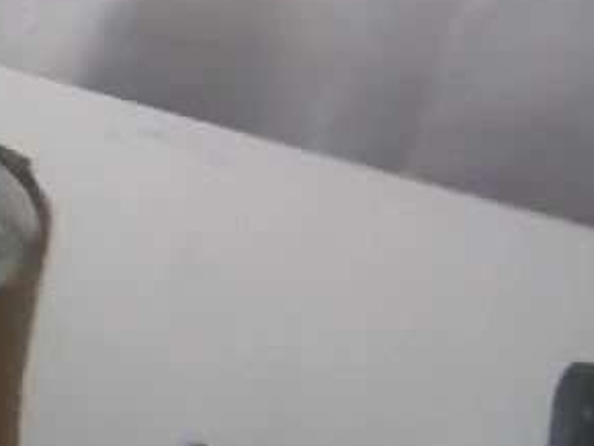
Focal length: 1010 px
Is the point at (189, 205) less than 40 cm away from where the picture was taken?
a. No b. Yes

a

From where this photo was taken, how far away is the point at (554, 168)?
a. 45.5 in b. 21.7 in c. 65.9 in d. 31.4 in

d

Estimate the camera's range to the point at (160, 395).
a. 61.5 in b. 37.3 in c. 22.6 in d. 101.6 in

c

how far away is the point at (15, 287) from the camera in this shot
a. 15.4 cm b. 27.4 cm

b

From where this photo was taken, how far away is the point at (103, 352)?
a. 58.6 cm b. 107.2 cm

a

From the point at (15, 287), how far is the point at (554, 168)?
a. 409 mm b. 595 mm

b

